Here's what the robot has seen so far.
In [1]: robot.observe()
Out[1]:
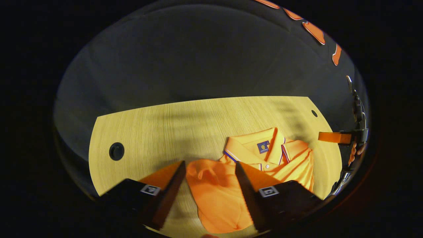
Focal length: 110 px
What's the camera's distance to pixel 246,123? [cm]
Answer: 30.1 cm
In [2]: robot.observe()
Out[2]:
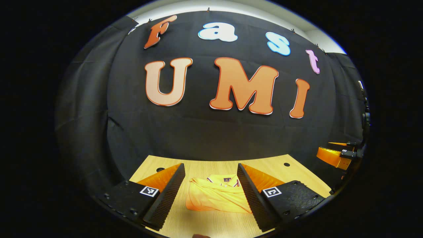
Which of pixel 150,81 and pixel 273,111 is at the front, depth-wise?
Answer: pixel 150,81
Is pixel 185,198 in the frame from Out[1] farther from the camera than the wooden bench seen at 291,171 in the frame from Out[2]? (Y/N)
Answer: N
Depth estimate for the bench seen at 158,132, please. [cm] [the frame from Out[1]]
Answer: 26.2 cm
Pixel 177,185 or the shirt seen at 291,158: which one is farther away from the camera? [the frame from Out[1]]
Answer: the shirt seen at 291,158
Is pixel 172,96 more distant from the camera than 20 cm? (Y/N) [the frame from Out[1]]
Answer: Y
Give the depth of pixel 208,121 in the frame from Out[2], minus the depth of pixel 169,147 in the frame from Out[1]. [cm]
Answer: 28.1 cm
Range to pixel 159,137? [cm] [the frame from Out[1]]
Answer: 25.3 cm
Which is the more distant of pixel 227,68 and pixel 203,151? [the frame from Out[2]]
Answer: pixel 203,151
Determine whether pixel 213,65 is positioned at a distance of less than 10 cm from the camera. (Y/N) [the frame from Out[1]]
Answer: N
